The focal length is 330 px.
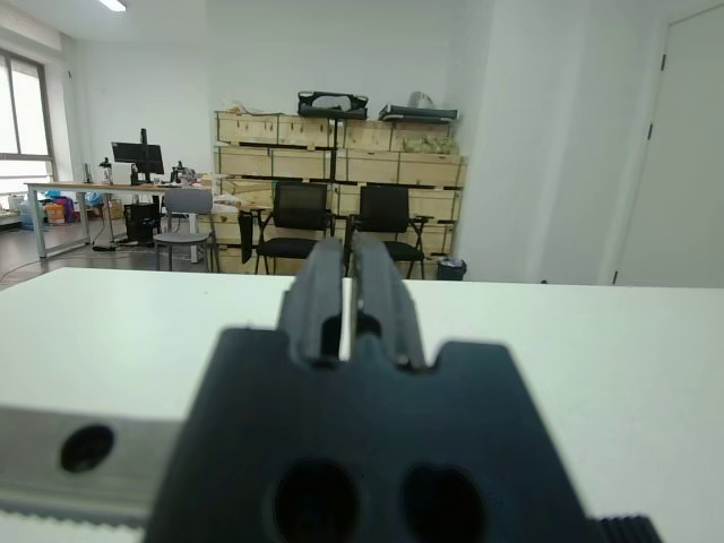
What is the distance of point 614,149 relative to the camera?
2324 mm

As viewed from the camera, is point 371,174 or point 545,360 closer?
point 545,360

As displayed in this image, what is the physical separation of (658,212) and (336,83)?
262.8 cm

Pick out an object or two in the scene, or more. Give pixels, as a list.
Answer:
- table (226, 328)

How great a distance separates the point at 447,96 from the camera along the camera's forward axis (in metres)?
2.953

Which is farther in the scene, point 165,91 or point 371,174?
point 165,91

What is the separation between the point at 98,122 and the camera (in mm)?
3903

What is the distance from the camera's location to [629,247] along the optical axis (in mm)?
2336

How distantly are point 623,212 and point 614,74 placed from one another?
95.2 cm

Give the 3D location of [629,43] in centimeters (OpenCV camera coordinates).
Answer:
(191.3, -155.0, 215.7)

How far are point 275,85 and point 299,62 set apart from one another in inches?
11.23

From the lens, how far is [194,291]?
1.981 feet

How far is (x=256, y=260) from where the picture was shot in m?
2.651

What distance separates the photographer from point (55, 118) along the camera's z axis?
13.238ft

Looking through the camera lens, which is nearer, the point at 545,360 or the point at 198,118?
the point at 545,360

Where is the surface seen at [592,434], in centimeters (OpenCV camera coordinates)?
(20.7, 13.5, 27.6)

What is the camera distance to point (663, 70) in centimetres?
208.9

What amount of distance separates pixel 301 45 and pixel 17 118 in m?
3.759
